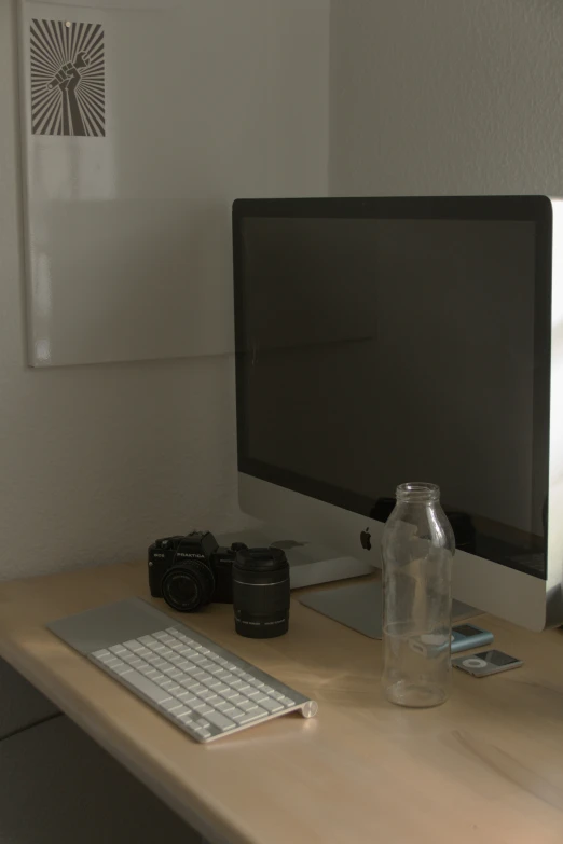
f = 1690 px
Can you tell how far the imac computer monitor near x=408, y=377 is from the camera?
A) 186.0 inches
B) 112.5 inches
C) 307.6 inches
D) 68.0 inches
D) 68.0 inches
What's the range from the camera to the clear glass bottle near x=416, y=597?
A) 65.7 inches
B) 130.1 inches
A) 65.7 inches
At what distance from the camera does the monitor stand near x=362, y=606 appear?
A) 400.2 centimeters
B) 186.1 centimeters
B) 186.1 centimeters
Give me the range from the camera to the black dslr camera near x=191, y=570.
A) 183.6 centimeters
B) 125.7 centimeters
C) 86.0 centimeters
A) 183.6 centimeters
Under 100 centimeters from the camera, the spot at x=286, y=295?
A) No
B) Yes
A) No
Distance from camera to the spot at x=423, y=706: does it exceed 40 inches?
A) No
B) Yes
B) Yes
